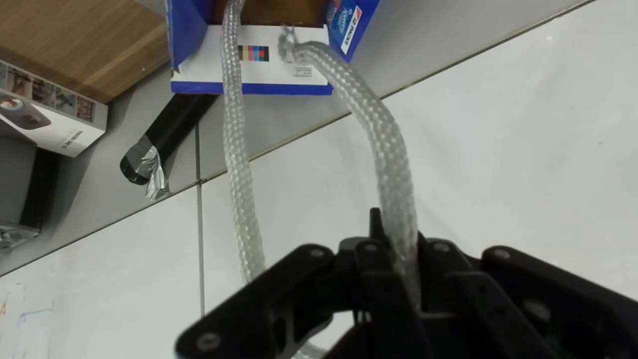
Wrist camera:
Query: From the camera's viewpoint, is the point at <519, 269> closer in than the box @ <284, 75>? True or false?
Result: True.
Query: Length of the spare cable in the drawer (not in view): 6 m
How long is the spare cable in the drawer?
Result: 6 m
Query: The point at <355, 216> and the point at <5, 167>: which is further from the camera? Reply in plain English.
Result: Seen from the camera, of the point at <355, 216> and the point at <5, 167> the further one is the point at <5, 167>.
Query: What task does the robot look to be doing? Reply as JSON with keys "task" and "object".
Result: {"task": "handling or gripping", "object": "white braided rope"}
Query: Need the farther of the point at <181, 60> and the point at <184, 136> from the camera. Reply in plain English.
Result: Measured from the camera, the farther of the point at <181, 60> and the point at <184, 136> is the point at <184, 136>.
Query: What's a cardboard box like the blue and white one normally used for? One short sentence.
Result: It's used to package and store items.
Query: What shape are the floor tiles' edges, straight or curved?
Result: Straight edges
